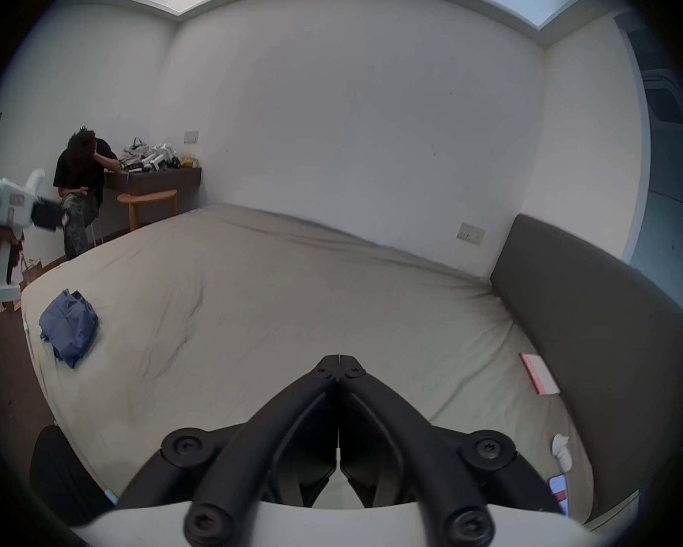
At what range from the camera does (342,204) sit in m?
1.286

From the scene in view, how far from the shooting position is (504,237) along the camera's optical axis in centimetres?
113.8

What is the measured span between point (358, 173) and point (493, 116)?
0.930 metres

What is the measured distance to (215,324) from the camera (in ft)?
1.620

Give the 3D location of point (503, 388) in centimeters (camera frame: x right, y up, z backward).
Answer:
(49.0, -35.3, -48.6)

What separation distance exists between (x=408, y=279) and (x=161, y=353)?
968 mm

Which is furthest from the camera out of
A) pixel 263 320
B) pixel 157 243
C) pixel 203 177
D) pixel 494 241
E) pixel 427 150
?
pixel 203 177

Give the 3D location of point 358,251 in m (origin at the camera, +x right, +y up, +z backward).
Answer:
(0.090, 0.114, -1.141)

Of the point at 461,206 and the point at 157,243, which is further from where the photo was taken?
the point at 461,206

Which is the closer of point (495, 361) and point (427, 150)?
point (495, 361)

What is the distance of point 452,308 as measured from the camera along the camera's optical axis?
0.848 meters

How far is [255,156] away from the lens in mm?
1250

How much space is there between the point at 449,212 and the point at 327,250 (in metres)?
0.765

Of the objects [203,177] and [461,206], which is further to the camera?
[203,177]

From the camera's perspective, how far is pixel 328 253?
1047 millimetres

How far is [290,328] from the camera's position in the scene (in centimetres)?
56.2

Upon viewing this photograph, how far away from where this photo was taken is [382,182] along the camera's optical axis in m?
1.183

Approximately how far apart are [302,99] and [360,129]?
1.386ft

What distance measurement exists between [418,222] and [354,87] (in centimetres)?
90.5

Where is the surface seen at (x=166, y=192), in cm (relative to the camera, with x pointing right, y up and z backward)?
(-115.3, 51.8, -106.8)

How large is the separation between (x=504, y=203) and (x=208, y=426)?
1619 millimetres

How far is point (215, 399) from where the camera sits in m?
0.331

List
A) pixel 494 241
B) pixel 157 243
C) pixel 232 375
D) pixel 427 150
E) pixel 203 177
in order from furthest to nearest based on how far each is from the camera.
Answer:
pixel 203 177, pixel 494 241, pixel 427 150, pixel 157 243, pixel 232 375
